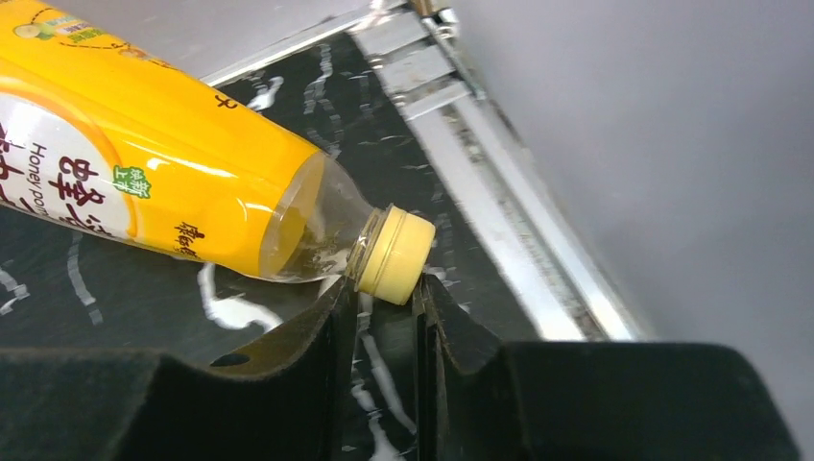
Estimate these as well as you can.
Operator: If a robot sorting these two by position mixed up its rule and ordered them right-to-left instead of left-to-right, which comes first, the yellow bottle at pixel <142, 160> or the yellow cap at pixel <399, 252>?
Robot: The yellow cap
Operator: After turning this image a quarter turn clockwise, is the yellow bottle at pixel <142, 160> below or above the yellow cap at pixel <399, 252>?
Robot: Above
Operator: Were the photo printed and hung upside down on a wall, which of the yellow cap at pixel <399, 252> or the yellow bottle at pixel <142, 160> would be seen nearer the floor?
Robot: The yellow bottle
